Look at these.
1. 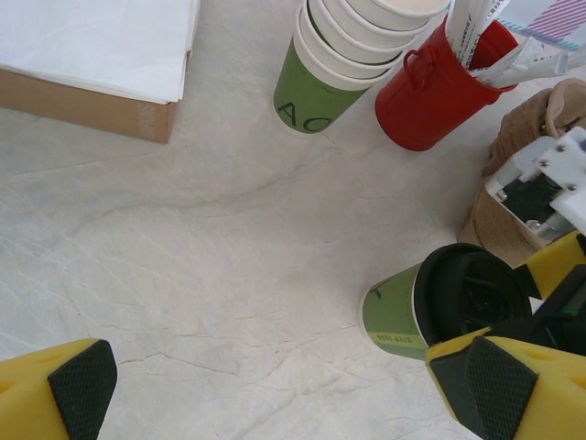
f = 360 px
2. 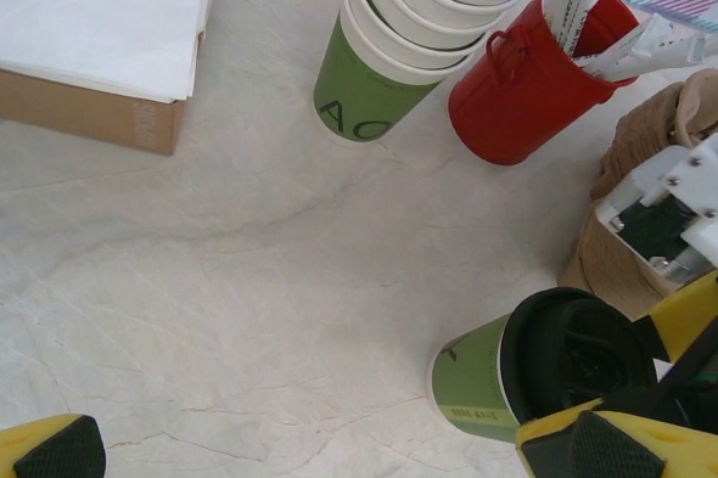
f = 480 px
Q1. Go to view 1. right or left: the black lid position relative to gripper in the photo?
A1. right

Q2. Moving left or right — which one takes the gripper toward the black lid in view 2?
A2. right

